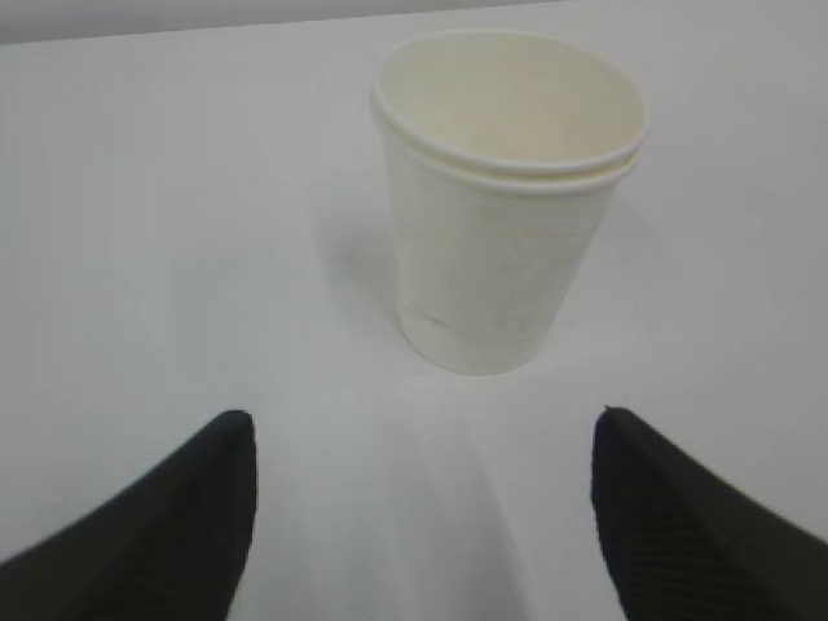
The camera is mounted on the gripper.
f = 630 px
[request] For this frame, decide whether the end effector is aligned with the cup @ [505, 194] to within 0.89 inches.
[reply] no
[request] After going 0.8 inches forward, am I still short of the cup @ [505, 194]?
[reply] yes
